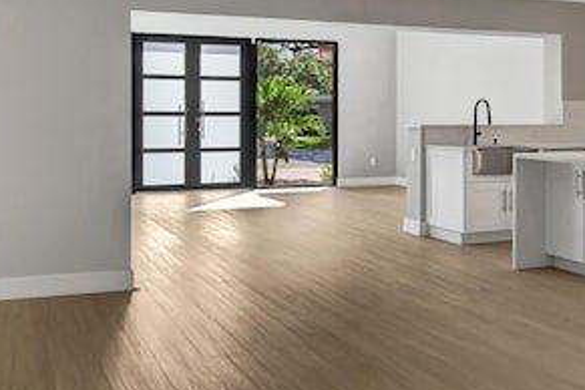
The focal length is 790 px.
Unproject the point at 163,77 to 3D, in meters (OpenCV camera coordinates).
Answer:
(-1.93, -1.77, 11.82)

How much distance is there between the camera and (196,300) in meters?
5.05

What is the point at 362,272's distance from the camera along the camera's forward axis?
232 inches

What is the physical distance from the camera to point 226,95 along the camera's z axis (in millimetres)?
12188

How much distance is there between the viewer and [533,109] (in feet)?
32.5

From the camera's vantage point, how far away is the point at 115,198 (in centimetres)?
533

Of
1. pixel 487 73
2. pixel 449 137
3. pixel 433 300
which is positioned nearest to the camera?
pixel 433 300

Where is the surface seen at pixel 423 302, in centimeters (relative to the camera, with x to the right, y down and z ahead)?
(81, 67, 495)

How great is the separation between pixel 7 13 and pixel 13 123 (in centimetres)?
70

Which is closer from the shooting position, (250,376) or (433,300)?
(250,376)

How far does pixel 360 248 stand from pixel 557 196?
72.0 inches

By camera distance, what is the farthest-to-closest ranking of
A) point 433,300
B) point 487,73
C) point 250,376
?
point 487,73 → point 433,300 → point 250,376

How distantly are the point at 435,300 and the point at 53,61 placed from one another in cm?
289

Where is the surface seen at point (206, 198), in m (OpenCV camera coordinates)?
(-1.21, 0.04, 11.12)

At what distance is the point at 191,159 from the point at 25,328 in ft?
25.5

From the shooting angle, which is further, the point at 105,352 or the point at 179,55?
the point at 179,55

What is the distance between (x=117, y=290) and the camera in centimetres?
534

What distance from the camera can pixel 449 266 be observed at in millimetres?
6096

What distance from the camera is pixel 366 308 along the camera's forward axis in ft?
15.7

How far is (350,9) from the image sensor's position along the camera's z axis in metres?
7.39

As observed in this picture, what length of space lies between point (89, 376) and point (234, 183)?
29.1ft

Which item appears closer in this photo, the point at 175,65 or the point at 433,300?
the point at 433,300

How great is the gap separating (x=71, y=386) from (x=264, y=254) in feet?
10.9
